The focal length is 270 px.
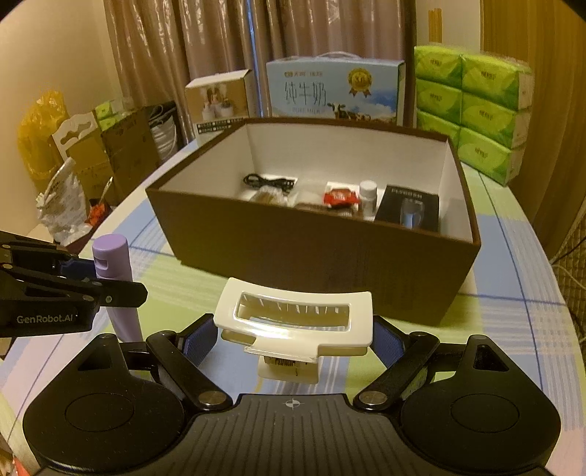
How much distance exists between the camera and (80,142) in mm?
840

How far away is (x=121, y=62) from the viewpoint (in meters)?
1.190

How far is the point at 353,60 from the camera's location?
0.414m

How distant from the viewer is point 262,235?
0.830ft

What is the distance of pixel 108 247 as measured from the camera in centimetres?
15.7

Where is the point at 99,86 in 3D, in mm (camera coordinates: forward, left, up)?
(1238, 1294, 1113)

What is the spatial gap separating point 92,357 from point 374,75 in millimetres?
535

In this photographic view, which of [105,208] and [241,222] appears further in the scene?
[105,208]

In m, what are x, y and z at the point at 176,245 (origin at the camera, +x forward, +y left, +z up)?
(0.331, 0.149, 0.008)

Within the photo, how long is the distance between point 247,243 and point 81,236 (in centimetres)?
94.7

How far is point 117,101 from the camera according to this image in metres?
1.020

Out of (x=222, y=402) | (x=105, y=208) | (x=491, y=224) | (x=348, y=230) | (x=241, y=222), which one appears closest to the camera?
(x=222, y=402)

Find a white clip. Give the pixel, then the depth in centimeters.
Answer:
[293, 318], 13.6 centimeters

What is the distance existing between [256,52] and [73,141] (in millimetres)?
1046

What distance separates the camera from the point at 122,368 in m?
0.061

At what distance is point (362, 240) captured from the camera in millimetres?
211

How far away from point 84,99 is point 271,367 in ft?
6.430

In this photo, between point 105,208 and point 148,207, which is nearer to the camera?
point 148,207
